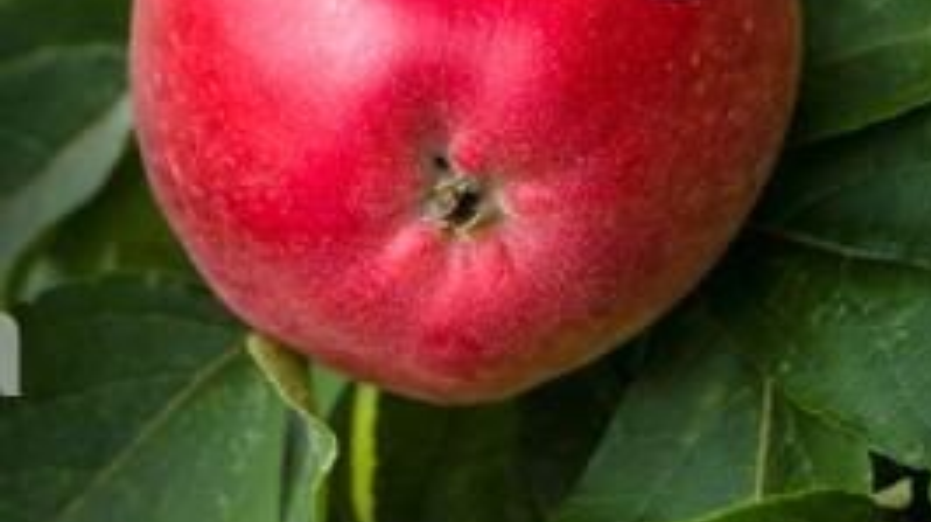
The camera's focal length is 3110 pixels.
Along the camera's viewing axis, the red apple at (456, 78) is 32.8 centimetres out.
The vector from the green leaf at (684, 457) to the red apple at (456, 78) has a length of 6.5 centimetres.
